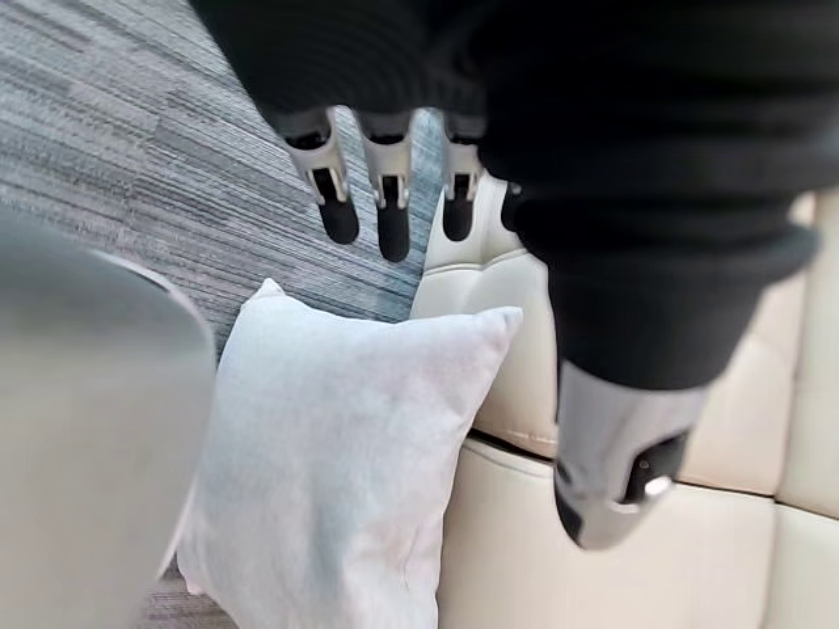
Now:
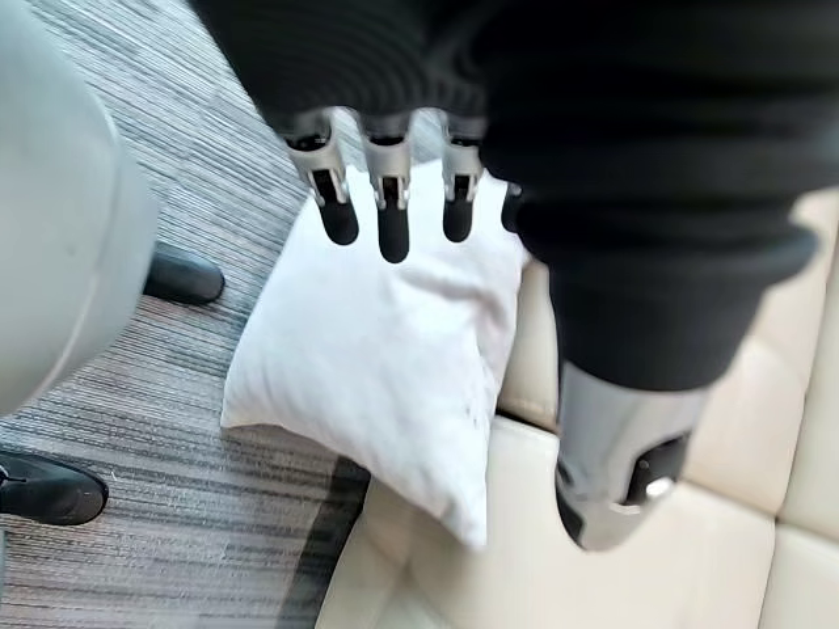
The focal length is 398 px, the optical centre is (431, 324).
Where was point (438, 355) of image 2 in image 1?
[417, 395]
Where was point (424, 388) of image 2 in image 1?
[404, 432]
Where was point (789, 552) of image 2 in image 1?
[789, 533]
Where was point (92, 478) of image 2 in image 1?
hidden
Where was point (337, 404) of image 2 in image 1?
[315, 455]
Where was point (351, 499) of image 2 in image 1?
hidden
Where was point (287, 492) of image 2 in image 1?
hidden
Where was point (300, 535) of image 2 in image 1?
hidden
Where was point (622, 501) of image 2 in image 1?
on the gripper
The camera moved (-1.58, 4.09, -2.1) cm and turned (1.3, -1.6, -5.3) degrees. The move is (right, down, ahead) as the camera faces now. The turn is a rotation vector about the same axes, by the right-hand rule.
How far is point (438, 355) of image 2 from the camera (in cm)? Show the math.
In image 1: (417, 395)
Lens distortion: small
Corrected for the turn = (417, 395) rotated by (-1.3, 1.6, 5.3) degrees = (421, 403)
Disparity in y = 403 - 355 = 48 px
Pixels from centre = 403 - 324 = 79 px
Depth = (focal length × move down - pixels from centre × move ahead) / disparity = (398 × 4.09 - 79 × (-2.1)) / 48 = (1627.82 - (-165.9)) / 48 = 1793.72 / 48 = 37.4 cm
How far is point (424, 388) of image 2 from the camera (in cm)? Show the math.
In image 1: (404, 432)
Lens distortion: small
Corrected for the turn = (404, 432) rotated by (-1.3, 1.6, 5.3) degrees = (405, 439)
Disparity in y = 439 - 388 = 51 px
Pixels from centre = 439 - 324 = 115 px
Depth = (focal length × move down - pixels from centre × move ahead) / disparity = (398 × 4.09 - 115 × (-2.1)) / 51 = (1627.82 - (-241.5)) / 51 = 1869.32 / 51 = 36.7 cm
